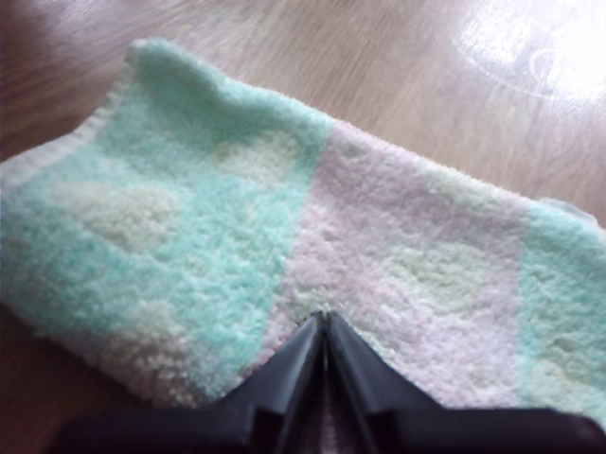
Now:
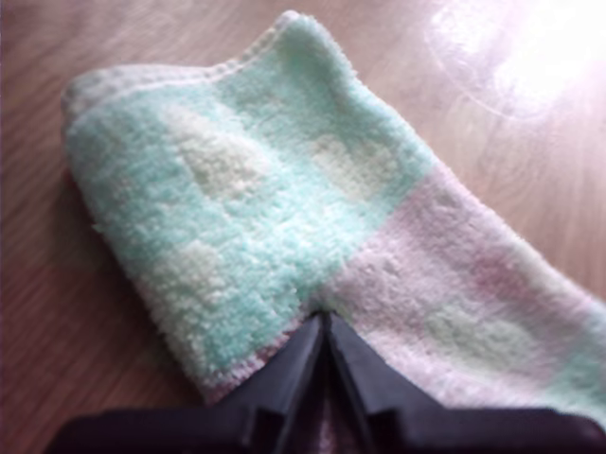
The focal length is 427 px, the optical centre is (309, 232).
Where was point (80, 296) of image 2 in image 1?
hidden
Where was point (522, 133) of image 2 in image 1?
[566, 110]
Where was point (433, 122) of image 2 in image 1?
[473, 111]
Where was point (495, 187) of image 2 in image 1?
[546, 161]
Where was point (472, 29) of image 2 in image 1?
[499, 26]
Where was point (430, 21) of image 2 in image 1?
[455, 26]
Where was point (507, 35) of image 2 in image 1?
[534, 26]
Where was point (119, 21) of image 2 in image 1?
hidden
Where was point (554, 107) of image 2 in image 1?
[595, 82]
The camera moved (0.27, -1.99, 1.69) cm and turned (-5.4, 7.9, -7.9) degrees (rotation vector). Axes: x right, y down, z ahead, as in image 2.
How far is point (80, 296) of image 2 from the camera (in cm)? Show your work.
In image 1: hidden, so can't triangulate
Depth by eye ≈ 11.3 cm
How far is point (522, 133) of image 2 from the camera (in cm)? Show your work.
In image 1: (566, 110)
Lens distortion: small
With the camera's turn undone = (566, 110) rotated by (5.4, -7.9, 7.9) degrees = (513, 107)
Shift in y = 107 - 133 = -26 px
Pixels from centre = 107 - 232 = -125 px
Depth = (focal length * move down - pixels from centre * move ahead) / shift = (427 * (-1.99) - (-125) * 1.69) / (-26) = (-849.73 - (-211.25)) / (-26) = -638.48 / (-26) = 24.6 cm
